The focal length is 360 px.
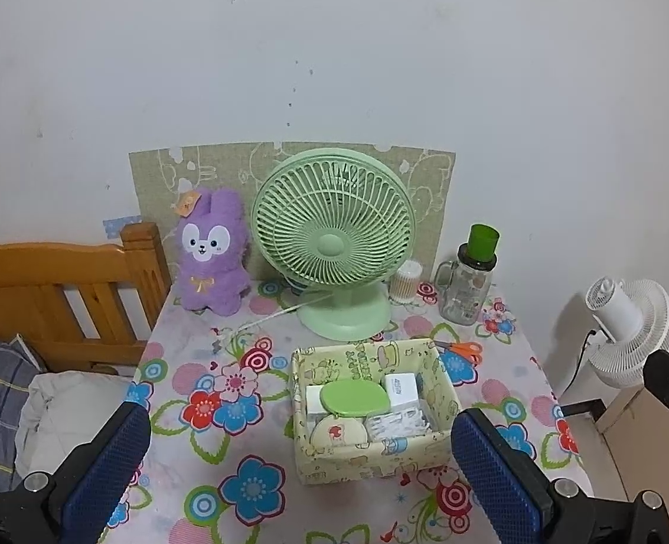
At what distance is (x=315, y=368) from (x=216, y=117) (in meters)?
0.435

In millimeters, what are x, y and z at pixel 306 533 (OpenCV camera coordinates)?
(-26, 302, 343)

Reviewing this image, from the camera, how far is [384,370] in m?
0.501

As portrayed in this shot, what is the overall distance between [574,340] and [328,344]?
0.850 m

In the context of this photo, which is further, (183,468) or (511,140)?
(511,140)

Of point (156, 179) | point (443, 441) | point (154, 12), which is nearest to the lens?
point (443, 441)

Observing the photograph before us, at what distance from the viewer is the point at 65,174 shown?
0.558 metres

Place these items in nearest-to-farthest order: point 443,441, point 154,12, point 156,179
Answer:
point 443,441
point 154,12
point 156,179

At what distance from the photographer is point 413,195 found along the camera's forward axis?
0.669 m

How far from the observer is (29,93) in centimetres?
44.2

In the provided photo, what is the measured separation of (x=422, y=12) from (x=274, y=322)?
23.68 inches

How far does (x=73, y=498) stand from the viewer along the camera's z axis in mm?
52

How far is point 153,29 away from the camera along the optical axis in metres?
0.441

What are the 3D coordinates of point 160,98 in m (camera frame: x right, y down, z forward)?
(-0.286, -0.302, 0.517)

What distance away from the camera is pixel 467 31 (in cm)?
48.9

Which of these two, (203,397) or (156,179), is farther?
(156,179)

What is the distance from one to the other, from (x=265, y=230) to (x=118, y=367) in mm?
666

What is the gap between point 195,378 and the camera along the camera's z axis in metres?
0.520

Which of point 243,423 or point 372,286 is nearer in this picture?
point 243,423

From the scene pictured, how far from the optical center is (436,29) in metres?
0.489

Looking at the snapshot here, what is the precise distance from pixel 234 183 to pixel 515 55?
571mm

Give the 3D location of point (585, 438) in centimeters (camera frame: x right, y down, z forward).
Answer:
(112.0, 68.2, 118.0)

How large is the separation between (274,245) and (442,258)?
0.413 metres
